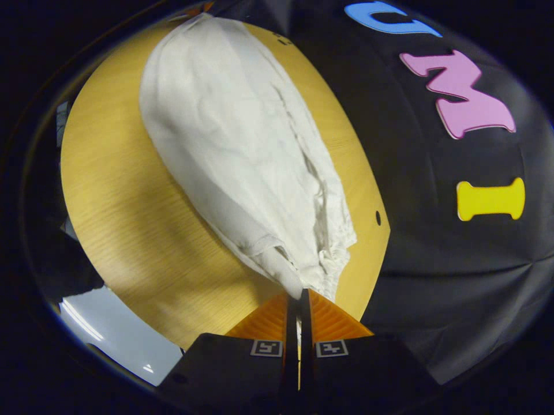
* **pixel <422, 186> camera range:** 607 millimetres
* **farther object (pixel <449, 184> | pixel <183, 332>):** pixel <449, 184>
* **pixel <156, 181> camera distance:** 142 millimetres
